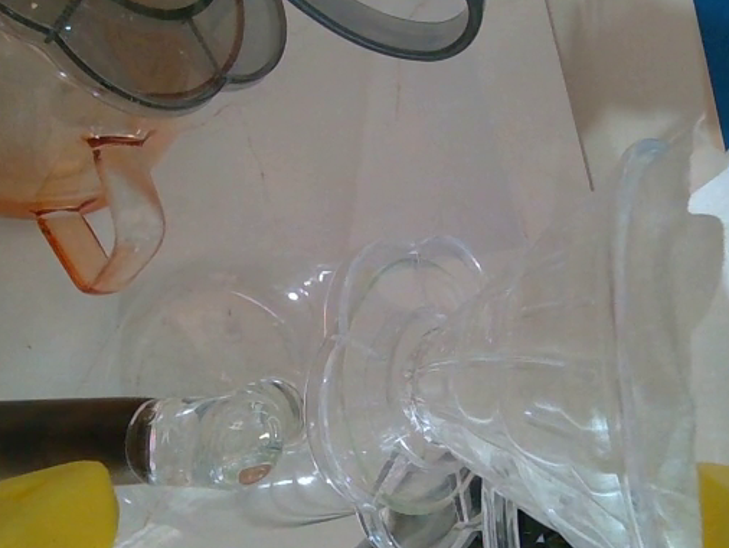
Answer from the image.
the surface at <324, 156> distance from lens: 314 mm
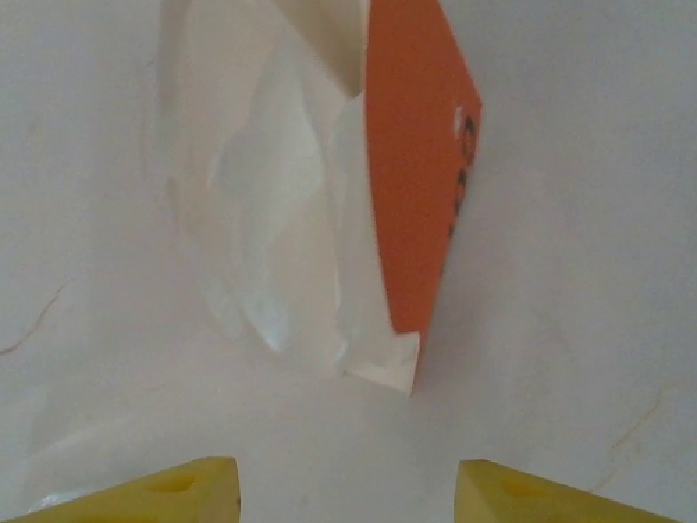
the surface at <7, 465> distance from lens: 257 mm
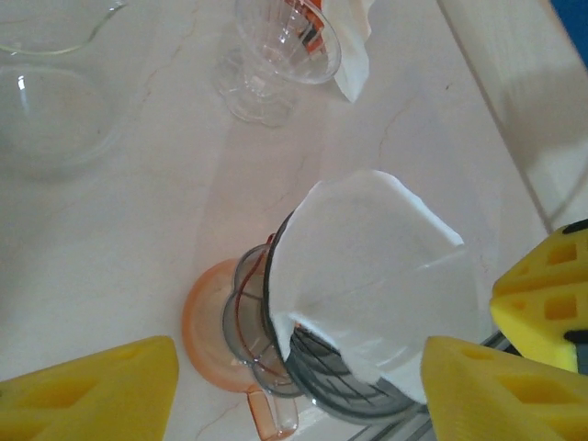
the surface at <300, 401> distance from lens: 303 mm
